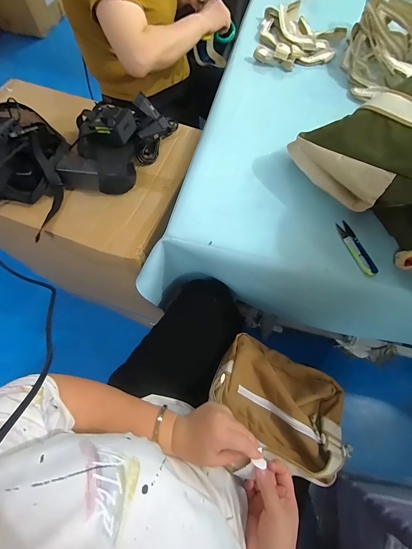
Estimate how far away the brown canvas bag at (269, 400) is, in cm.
53.3
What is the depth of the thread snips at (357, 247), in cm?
48.2
